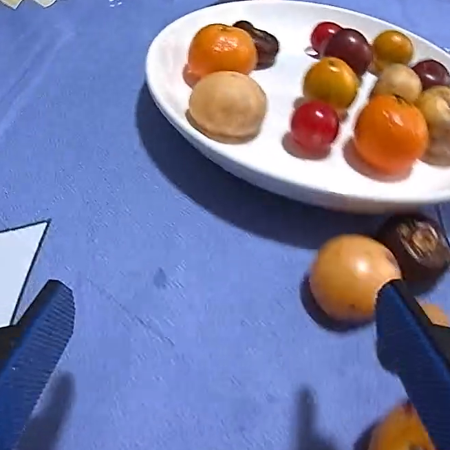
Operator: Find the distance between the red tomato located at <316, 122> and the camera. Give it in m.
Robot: Approx. 0.235 meters.
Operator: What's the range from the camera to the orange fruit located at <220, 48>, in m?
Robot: Approx. 0.270 meters.
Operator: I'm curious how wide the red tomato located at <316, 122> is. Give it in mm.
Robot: Approx. 28 millimeters.
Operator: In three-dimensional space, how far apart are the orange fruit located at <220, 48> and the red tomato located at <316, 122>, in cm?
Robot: Approx. 8.4 centimeters.
